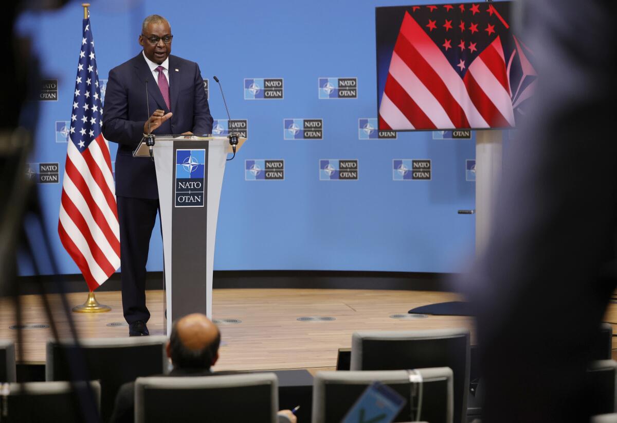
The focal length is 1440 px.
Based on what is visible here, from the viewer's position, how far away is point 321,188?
12961 mm

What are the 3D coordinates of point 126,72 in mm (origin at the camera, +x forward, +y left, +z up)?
(7680, 966, 740)

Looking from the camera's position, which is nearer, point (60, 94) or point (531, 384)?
point (531, 384)

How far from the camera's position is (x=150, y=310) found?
10.6m

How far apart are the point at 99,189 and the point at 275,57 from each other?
2715 millimetres

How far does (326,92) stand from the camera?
1281cm

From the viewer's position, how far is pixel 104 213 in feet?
35.2

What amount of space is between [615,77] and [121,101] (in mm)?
7125

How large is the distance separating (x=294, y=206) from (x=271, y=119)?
816mm

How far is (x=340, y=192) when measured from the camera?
12937 millimetres

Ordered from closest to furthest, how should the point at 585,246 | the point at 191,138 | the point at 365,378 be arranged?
1. the point at 585,246
2. the point at 365,378
3. the point at 191,138

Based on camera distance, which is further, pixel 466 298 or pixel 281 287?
pixel 281 287

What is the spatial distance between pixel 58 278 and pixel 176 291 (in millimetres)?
6316

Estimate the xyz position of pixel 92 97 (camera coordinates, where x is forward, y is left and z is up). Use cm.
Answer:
(1090, 163, 86)

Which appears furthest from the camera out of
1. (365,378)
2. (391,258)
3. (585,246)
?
(391,258)

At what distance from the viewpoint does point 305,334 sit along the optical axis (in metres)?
8.73

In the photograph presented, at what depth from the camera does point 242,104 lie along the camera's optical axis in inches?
505

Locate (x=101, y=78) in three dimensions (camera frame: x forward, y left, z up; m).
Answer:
(12.45, 1.78, 1.15)

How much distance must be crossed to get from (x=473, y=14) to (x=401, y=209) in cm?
350

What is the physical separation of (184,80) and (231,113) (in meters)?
4.99

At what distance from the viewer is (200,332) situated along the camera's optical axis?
13.5ft

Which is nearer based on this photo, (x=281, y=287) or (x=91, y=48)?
(x=91, y=48)

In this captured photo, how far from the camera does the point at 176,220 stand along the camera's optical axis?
6.90 meters
